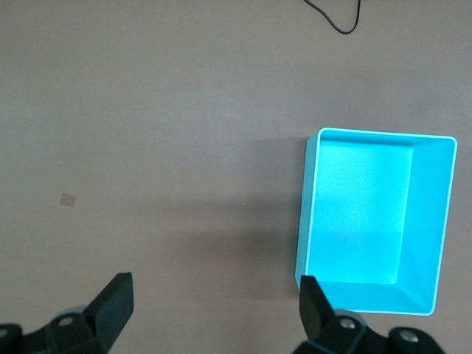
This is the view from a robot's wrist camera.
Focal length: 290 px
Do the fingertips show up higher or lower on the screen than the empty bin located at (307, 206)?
lower

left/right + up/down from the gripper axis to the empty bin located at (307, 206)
right by 5.6 in, down by 1.4 in

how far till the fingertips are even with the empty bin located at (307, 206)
around 14.3 in

